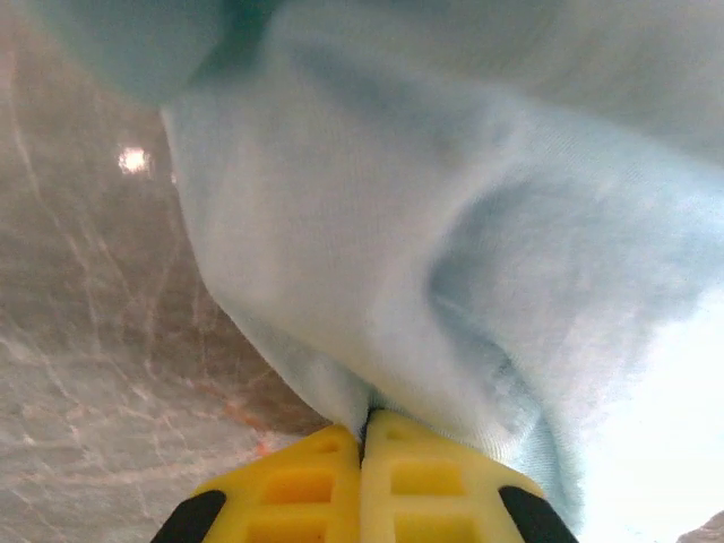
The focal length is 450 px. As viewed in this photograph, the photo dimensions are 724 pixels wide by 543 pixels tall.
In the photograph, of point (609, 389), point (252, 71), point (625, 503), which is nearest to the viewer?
point (252, 71)

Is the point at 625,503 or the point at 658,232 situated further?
the point at 625,503

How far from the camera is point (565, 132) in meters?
0.07

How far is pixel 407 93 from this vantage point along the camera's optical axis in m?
0.06

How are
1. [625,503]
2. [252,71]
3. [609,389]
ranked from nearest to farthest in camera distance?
1. [252,71]
2. [609,389]
3. [625,503]

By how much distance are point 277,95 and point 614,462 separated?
0.11 meters

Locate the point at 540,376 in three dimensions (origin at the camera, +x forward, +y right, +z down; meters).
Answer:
(0.086, 0.036, 0.020)

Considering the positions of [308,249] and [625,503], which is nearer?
[308,249]

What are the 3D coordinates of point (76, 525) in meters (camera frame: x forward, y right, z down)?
(0.112, -0.071, 0.064)

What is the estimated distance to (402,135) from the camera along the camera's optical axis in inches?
2.50

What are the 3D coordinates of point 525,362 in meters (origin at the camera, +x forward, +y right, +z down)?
(0.085, 0.032, 0.017)

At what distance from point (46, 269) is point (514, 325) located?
8.0 cm

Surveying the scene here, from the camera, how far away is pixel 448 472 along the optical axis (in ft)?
0.22

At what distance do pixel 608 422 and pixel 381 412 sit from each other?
0.05 meters

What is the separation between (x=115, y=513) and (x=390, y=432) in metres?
0.08

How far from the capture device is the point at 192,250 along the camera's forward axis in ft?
0.23

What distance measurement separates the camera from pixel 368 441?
73 millimetres

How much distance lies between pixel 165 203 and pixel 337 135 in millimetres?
28

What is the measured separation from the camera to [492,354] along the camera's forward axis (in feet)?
0.27

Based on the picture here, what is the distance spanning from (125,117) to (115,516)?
0.334 feet

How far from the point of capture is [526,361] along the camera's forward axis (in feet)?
0.28

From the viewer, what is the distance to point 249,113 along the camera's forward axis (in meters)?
0.06

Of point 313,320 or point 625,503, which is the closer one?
point 313,320
